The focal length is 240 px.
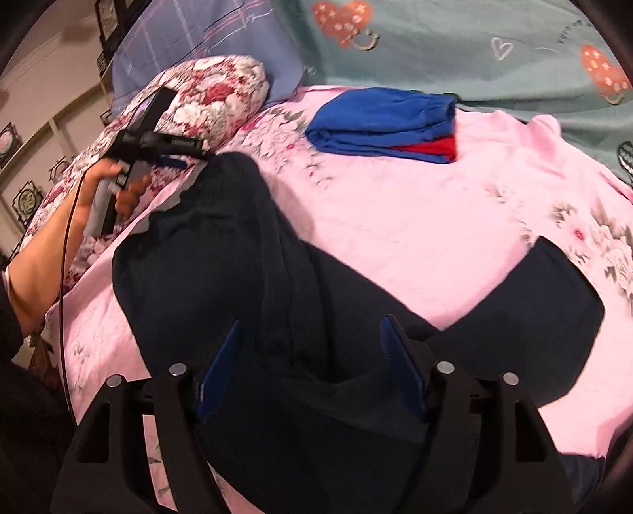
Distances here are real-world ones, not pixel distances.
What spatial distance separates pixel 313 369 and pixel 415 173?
0.256 metres

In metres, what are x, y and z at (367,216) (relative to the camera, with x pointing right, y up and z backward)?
(0.058, 0.045, -0.257)

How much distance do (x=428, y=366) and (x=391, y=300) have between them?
116 mm

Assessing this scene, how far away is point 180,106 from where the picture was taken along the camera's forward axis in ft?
1.307

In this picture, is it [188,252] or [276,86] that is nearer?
[188,252]

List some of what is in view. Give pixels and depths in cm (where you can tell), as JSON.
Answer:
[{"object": "pink floral sheet", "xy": [415, 222], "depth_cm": 23.8}, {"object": "teal blanket", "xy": [475, 51]}]

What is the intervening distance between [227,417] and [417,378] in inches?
5.64

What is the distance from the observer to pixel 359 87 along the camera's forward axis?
44.6 cm

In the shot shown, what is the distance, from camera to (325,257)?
0.226m

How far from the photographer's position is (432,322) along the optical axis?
173 millimetres

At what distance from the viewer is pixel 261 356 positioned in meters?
0.167

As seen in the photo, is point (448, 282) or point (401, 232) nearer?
point (448, 282)

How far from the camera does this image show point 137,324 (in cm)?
21.2

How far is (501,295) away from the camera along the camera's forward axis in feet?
0.529

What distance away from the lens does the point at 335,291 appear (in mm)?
201

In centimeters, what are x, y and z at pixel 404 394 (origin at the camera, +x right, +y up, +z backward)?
(3.4, -5.1, -7.7)

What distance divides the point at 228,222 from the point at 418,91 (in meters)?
0.469

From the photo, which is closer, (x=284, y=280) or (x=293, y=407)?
(x=293, y=407)
